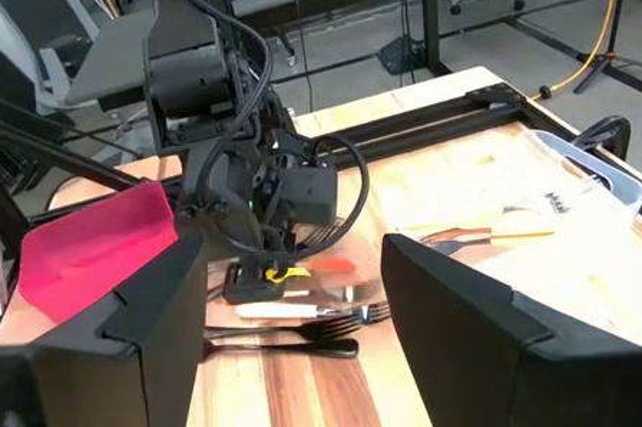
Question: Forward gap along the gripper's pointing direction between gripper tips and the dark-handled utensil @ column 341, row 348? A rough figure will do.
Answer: About 24 cm

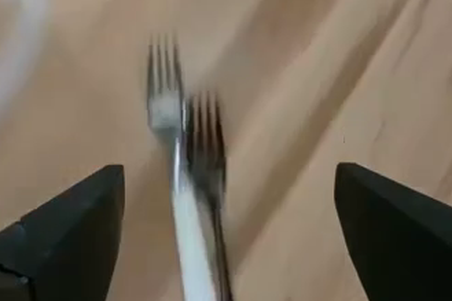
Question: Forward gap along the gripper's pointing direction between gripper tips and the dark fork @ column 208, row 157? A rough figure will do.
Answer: About 15 cm

